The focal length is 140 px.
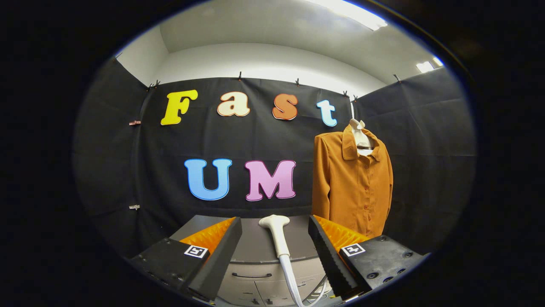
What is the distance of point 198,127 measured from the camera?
2.758ft

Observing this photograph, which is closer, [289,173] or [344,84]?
[289,173]

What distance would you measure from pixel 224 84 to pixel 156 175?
0.941 m

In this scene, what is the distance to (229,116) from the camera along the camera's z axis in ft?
2.979

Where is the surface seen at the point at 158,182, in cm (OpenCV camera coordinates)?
(-84.2, 19.3, 72.5)

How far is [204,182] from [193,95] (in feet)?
2.474

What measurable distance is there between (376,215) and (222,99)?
1.245 m

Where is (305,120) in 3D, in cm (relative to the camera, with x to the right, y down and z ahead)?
(24.7, -35.9, 108.0)

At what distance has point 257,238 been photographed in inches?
15.51

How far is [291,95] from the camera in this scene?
1.061m

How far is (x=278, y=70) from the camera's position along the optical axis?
109.2cm

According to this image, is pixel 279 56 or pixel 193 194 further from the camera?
pixel 279 56

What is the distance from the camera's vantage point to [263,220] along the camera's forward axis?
473mm

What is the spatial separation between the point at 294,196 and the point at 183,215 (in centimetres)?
85.3

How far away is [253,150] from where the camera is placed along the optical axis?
94.9cm

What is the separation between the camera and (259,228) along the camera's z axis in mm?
472

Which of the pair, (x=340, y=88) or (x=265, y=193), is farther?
(x=340, y=88)

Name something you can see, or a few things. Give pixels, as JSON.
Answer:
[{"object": "pale hose", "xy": [294, 285]}, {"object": "black booth wall", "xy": [106, 170]}, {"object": "drawer", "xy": [251, 275]}, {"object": "pale hanger", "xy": [359, 136]}]
